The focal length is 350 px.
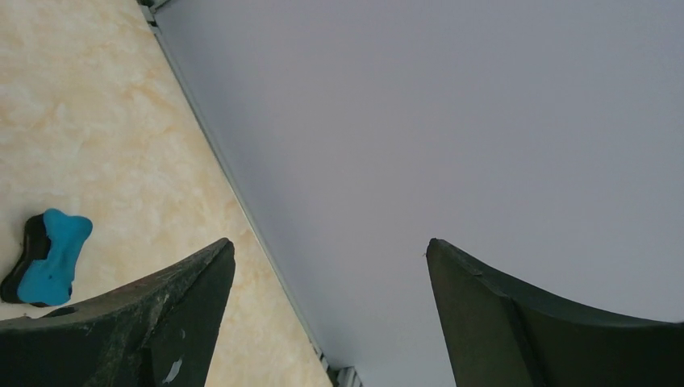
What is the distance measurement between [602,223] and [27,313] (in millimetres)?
637

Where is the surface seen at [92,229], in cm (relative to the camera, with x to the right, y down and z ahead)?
(-21.1, 2.8, 29.1)

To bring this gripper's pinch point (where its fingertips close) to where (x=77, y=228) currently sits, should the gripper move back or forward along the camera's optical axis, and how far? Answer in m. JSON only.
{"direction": "forward", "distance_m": 0.135}

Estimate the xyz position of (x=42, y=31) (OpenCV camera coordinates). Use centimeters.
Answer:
(-28.6, -15.7, 32.8)

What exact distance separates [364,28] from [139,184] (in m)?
0.338

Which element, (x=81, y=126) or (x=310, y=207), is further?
(x=310, y=207)

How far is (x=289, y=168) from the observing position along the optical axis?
56.6 centimetres

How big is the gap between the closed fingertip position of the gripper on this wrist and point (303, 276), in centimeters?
50.9

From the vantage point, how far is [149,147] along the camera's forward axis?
40.3 cm

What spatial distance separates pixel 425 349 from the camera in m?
0.633

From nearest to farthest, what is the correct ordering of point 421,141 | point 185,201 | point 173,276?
point 173,276, point 185,201, point 421,141

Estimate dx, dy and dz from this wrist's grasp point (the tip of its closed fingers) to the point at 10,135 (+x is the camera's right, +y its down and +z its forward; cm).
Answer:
(-26.6, -7.0, 13.2)

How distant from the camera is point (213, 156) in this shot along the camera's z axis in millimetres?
504

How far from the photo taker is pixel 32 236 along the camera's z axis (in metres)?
0.264

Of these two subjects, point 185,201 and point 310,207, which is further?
point 310,207

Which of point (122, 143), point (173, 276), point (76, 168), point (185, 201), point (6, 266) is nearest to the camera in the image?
point (173, 276)

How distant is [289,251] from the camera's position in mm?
623

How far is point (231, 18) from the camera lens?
0.501m

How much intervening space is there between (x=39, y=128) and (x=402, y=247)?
47.1 cm

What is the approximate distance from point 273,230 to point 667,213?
1.879 ft

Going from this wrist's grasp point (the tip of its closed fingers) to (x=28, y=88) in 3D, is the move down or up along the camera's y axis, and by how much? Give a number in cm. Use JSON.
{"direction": "up", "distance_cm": 11.5}

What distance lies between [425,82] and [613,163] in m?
0.265

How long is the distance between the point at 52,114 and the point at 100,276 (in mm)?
155

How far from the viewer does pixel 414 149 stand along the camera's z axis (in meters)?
0.505

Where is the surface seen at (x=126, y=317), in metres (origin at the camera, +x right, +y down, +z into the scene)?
(-0.045, 0.025, 0.071)

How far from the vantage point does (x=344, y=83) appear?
49.5 cm

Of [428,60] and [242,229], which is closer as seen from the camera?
[428,60]
